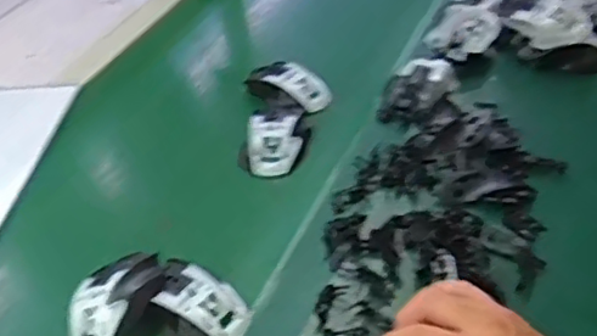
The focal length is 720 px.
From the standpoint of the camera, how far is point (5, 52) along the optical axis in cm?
106.9

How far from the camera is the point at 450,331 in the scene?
1.740 ft

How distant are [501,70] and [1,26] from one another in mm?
766

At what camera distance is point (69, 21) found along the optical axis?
3.712ft

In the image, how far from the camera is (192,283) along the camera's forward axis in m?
0.647

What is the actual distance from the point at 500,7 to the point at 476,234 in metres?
0.405

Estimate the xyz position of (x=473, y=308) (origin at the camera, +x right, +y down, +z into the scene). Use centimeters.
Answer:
(13.2, 10.6, 55.5)

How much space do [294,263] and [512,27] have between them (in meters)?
0.451

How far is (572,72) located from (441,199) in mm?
294

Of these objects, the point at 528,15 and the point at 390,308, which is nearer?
the point at 390,308

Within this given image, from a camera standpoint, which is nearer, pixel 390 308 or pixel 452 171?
pixel 390 308

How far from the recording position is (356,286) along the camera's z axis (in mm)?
670

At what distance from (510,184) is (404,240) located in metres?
0.131

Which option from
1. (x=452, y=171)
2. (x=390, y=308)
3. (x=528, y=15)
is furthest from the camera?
(x=528, y=15)

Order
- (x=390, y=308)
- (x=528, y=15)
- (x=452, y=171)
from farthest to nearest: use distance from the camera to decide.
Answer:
(x=528, y=15), (x=452, y=171), (x=390, y=308)

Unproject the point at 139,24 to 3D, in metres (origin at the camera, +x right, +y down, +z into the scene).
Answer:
(-0.243, -0.217, 1.076)

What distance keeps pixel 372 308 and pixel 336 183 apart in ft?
0.569

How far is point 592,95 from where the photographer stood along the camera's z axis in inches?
33.07

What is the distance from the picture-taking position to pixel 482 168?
76.6 cm

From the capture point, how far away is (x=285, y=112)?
33.69 inches

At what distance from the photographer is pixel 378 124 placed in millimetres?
850

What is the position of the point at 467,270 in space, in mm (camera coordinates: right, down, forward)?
(148, 90, 645)

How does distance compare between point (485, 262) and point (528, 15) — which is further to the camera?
point (528, 15)
